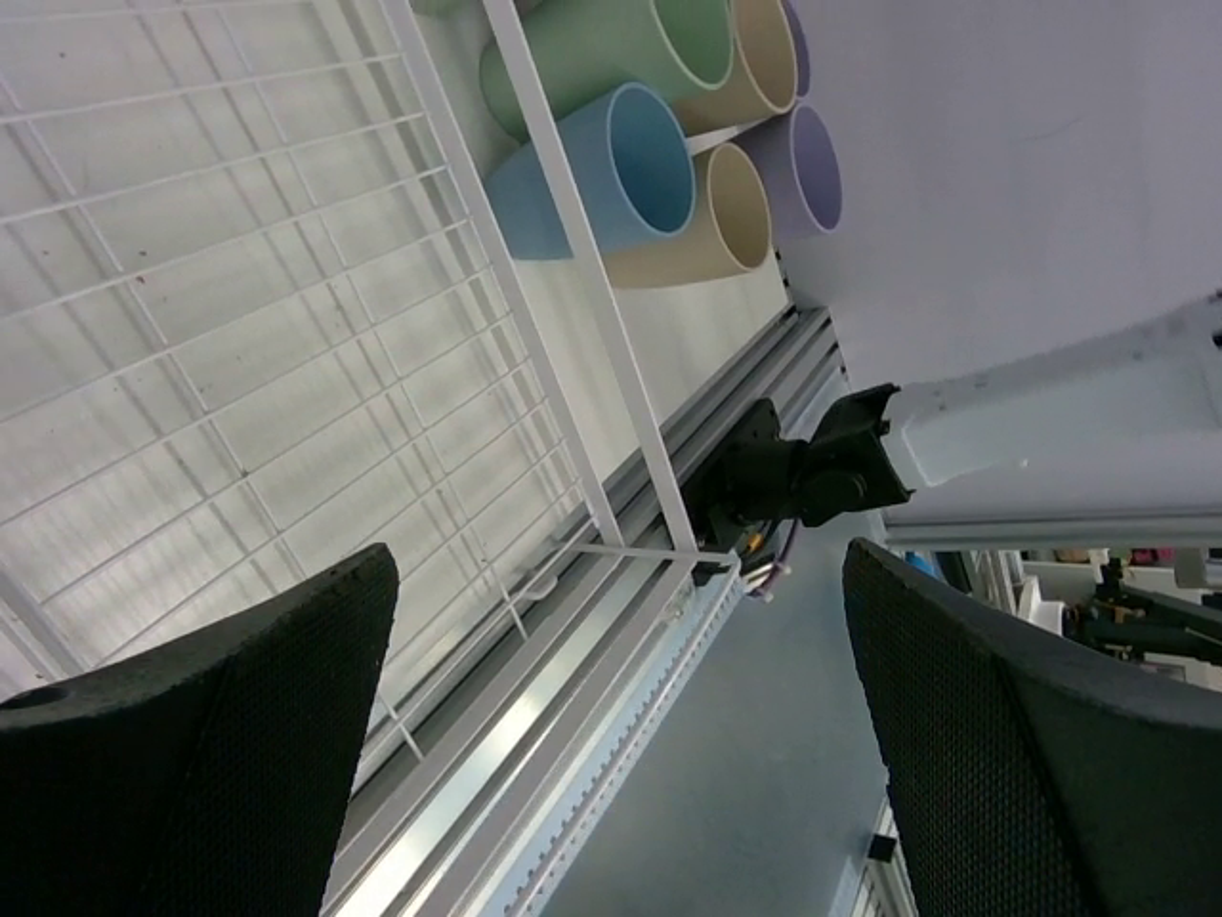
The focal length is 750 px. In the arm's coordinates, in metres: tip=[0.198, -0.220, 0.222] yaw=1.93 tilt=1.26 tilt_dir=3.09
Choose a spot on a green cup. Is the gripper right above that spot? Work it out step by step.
Green cup: pixel (592, 46)
Spot straight below the gripper: (174, 577)
Gap right in the picture ≈ 0.134 m
Gap up in the picture ≈ 0.267 m
Picture right, in the arm's axes = (cos(yaw), sin(yaw)) = (cos(1.93), sin(1.93)) = (-0.352, 0.936)
Picture up, in the arm's axes = (-sin(yaw), cos(yaw)) = (-0.936, -0.352)
Move = gap right × picture right + gap up × picture up = 0.134 × (-0.352, 0.936) + 0.267 × (-0.936, -0.352) = (-0.297, 0.031) m
Target = tip + move = (0.198, -0.220) + (-0.297, 0.031) = (-0.099, -0.189) m
Distance to move = √((-0.297)² + 0.031²) = 0.299 m
Lined up (within 0.02 m)? 0.299 ≥ 0.02, so no
